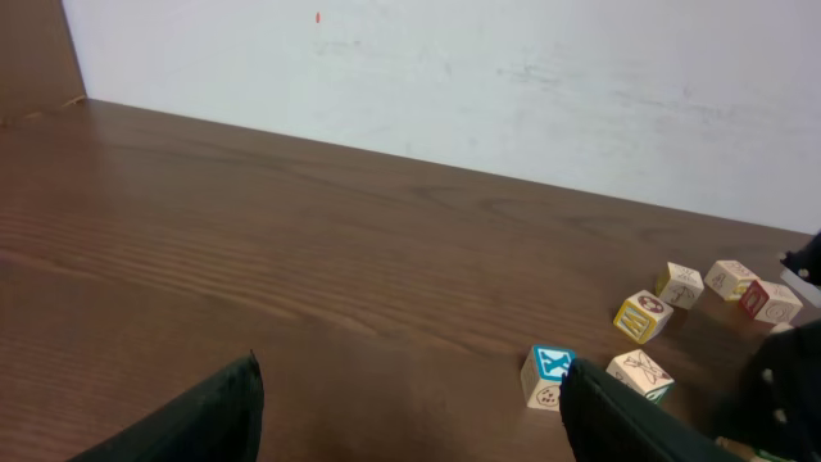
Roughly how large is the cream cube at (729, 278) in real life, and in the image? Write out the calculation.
Real span ≈ 3.6 cm
Opposite edges: (718, 292), (742, 265)
Span in the image = sqrt((742 - 718)^2 + (292 - 265)^2) = 36 px
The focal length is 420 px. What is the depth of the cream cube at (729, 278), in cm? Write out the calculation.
Distance from the camera = focal length * real span / span in the image = 420 * 3.6 / 36 = 42.0 cm
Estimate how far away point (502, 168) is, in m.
0.599
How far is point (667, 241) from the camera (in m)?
0.513
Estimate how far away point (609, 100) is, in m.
0.532
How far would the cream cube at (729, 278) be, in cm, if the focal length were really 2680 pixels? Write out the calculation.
Distance from the camera = focal length * real span / span in the image = 2680 * 3.6 / 36 = 268.0 cm
